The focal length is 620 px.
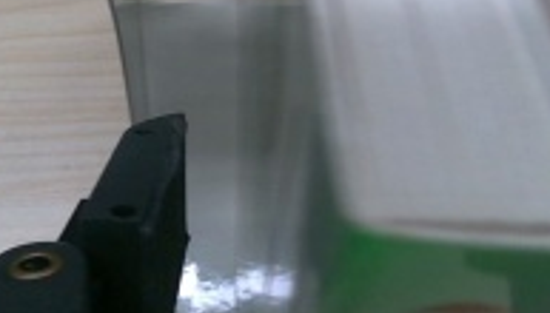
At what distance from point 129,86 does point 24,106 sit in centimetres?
3.4

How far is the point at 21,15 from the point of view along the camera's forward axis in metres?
0.219

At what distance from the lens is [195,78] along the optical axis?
20.9 centimetres

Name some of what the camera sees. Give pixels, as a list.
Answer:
- green cover [440,123]

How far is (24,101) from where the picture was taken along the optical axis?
195 millimetres

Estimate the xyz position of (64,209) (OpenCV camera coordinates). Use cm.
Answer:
(-6.0, 1.5, 17.4)

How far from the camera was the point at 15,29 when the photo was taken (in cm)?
21.4

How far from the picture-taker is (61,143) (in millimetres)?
187

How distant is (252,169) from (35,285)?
4.65 inches

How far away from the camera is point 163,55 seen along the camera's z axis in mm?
213

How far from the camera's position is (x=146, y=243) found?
7.5 cm

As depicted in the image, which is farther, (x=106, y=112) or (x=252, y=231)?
(x=106, y=112)

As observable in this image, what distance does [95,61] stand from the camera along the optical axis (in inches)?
8.25

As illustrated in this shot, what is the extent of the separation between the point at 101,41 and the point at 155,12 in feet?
0.077

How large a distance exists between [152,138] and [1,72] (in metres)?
0.131

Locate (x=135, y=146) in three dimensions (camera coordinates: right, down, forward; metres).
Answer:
(-0.021, -0.002, 0.092)

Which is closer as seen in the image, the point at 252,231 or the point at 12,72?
the point at 252,231
